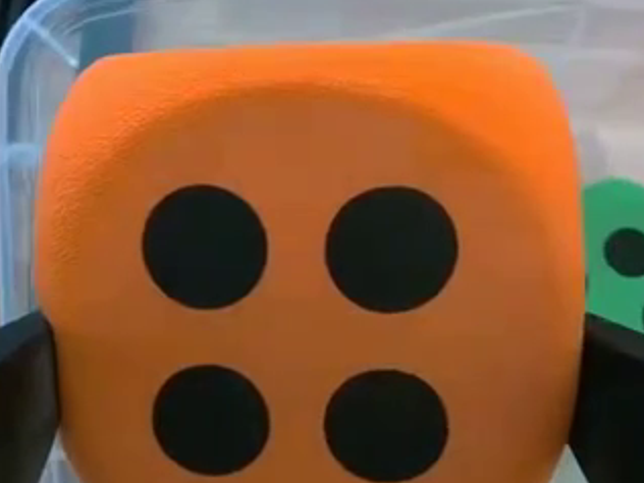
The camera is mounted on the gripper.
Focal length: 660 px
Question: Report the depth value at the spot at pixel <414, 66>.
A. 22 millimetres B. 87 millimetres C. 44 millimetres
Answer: B. 87 millimetres

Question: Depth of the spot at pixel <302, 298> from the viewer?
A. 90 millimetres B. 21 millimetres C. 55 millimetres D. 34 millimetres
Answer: A. 90 millimetres

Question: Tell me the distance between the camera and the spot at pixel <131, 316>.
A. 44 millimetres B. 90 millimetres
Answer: B. 90 millimetres

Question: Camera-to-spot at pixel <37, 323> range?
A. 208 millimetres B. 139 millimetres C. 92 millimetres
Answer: C. 92 millimetres

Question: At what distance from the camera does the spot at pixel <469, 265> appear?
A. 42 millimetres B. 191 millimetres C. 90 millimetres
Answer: C. 90 millimetres

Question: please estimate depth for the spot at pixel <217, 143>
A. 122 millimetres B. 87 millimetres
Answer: B. 87 millimetres

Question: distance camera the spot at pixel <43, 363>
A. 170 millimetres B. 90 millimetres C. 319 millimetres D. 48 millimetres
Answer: B. 90 millimetres

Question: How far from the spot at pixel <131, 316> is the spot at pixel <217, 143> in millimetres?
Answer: 27 millimetres

